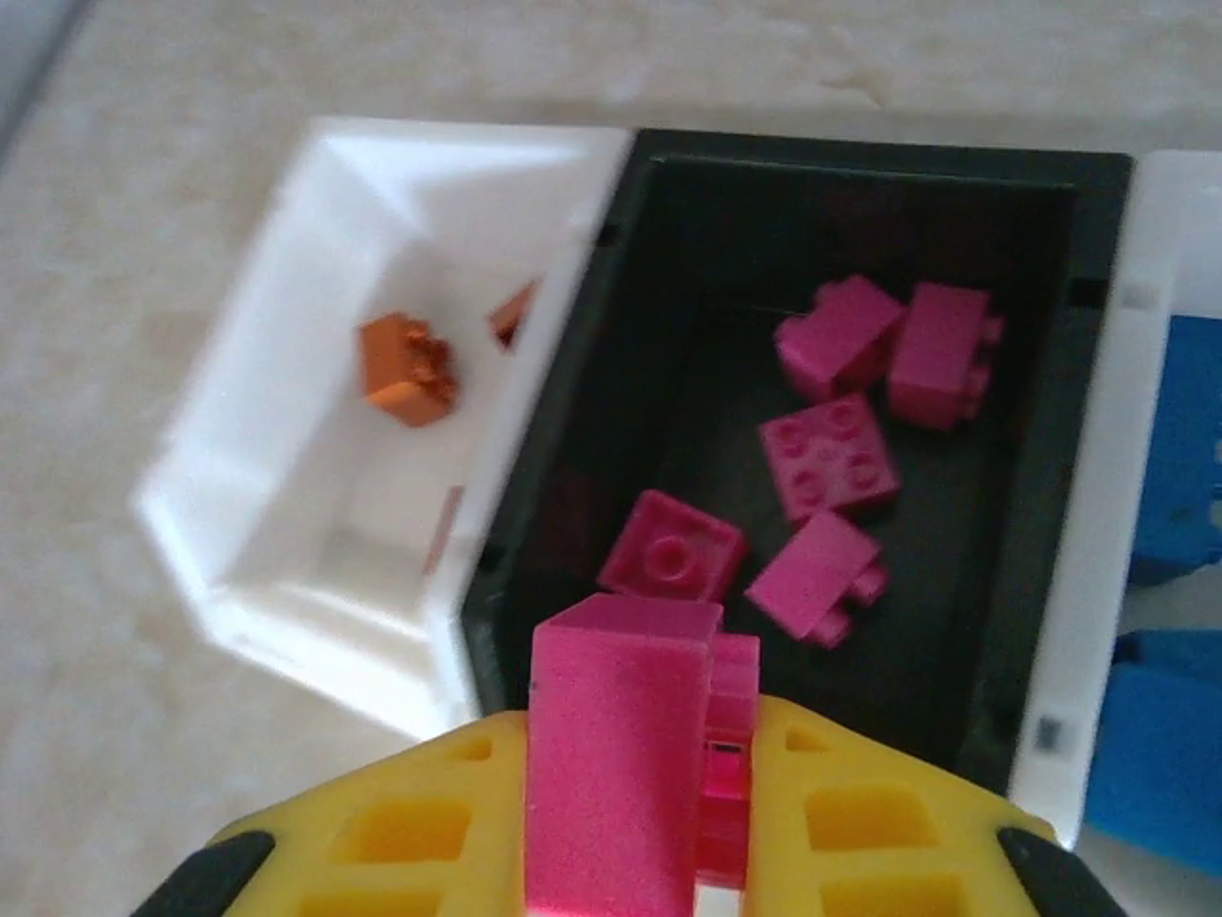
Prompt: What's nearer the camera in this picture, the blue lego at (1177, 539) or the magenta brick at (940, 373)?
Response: The blue lego.

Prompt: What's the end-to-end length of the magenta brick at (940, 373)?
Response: Around 1.6 inches.

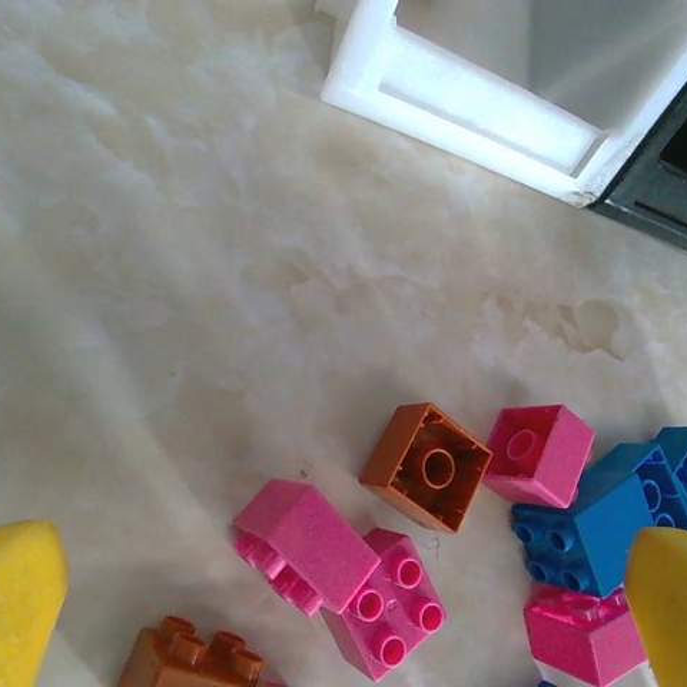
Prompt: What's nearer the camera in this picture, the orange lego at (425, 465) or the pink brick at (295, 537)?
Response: The pink brick.

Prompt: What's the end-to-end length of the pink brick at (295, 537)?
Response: Around 1.6 inches.

